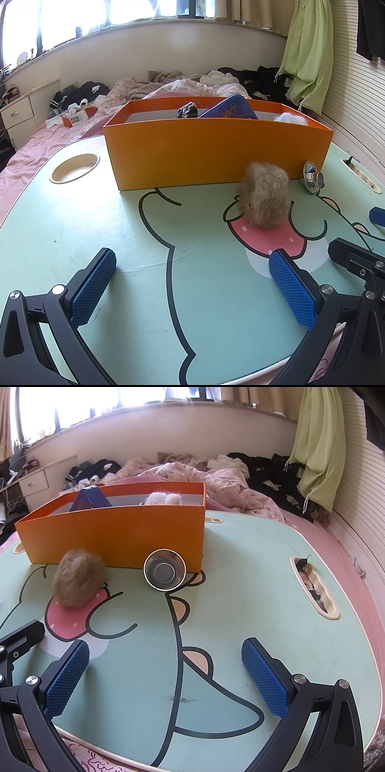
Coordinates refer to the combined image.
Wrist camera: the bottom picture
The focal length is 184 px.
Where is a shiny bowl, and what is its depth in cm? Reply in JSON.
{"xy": [164, 573], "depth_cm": 17.0}
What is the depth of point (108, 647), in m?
0.128
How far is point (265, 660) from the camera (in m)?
0.084
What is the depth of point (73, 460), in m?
1.105
